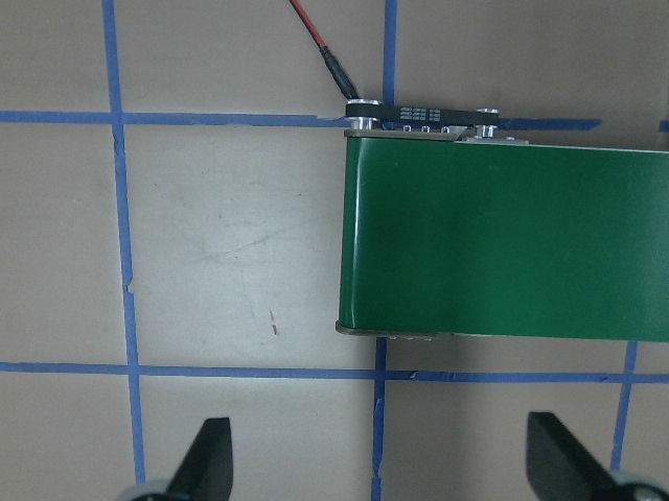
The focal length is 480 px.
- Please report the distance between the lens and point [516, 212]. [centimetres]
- About 37.1 cm
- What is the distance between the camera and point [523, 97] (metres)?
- About 0.422 m
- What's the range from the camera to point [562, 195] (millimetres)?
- About 369 mm
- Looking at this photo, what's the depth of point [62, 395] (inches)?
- About 18.9 in
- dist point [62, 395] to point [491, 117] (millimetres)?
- About 477 mm
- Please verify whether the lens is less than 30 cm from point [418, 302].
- Nope
